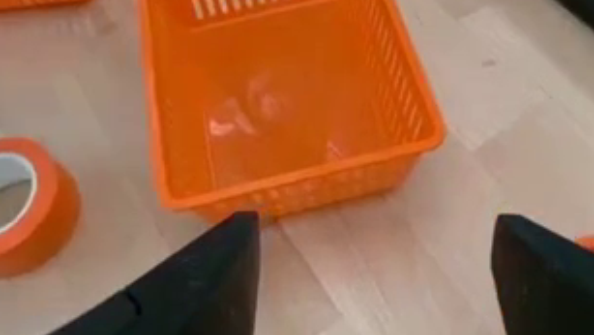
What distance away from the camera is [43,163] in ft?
0.97

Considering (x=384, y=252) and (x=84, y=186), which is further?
(x=84, y=186)

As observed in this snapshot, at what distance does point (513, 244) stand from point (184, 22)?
0.28m

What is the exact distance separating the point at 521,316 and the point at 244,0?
284mm

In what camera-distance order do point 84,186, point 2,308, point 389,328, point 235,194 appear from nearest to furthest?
point 235,194, point 389,328, point 2,308, point 84,186

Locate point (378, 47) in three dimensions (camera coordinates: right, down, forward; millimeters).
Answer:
(39, -58, 299)

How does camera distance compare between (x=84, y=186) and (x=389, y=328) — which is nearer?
(x=389, y=328)

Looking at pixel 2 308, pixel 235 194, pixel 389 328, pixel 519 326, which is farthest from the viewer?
pixel 2 308

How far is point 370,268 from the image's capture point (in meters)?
0.28

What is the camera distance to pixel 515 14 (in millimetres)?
334

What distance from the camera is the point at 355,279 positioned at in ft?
0.90

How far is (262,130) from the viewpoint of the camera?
316 millimetres

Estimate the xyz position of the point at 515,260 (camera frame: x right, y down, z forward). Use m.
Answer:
(0.033, 0.014, 0.094)

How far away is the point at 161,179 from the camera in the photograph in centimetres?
24.4

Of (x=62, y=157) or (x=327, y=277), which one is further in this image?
(x=62, y=157)

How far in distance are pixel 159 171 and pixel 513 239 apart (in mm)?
174

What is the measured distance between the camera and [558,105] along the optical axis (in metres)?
0.30

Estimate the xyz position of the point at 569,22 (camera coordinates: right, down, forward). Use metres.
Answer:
(0.146, -0.078, 0.327)

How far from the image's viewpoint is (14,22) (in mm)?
375

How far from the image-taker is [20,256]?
0.28 meters

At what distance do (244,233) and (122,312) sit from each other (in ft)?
0.09

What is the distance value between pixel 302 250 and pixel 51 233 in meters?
0.11

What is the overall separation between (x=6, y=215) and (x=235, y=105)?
0.12m
